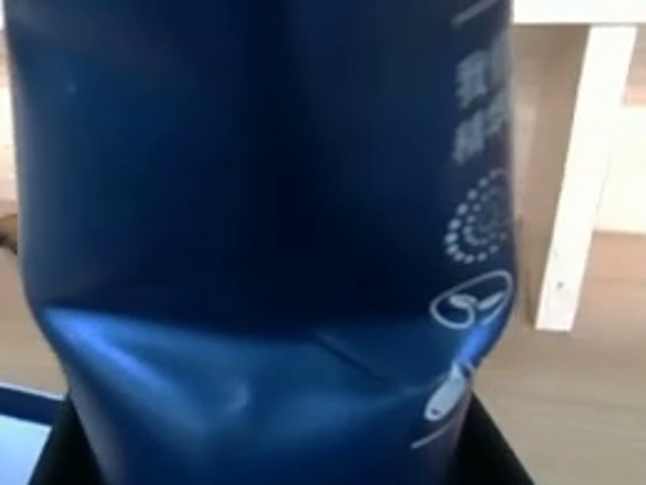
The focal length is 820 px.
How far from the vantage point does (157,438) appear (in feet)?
0.191

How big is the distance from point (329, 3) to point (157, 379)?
0.027m

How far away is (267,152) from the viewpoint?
0.051 meters

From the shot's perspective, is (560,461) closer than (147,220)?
No

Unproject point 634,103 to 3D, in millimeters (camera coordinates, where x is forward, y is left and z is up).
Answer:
(480, -166, 74)

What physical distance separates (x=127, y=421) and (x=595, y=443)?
0.354 meters

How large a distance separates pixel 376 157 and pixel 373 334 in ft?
0.041

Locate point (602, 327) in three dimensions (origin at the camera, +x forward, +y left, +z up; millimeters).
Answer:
(446, -142, -45)

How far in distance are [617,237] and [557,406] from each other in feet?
0.509

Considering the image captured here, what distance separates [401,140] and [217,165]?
1.1 centimetres

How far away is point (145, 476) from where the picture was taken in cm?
6.0

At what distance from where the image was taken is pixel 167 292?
0.055 metres

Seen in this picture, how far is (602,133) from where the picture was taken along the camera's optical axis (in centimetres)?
39.1

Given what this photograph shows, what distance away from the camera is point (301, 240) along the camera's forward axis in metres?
0.054

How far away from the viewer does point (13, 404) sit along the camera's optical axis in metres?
0.288

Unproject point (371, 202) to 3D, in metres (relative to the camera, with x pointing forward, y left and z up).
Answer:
(0.053, -0.003, 0.002)

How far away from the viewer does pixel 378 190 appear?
5.3 cm

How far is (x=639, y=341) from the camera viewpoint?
1.430 feet

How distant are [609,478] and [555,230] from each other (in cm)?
11.8

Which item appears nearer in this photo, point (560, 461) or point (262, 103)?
point (262, 103)

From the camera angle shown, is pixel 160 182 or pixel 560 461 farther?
pixel 560 461
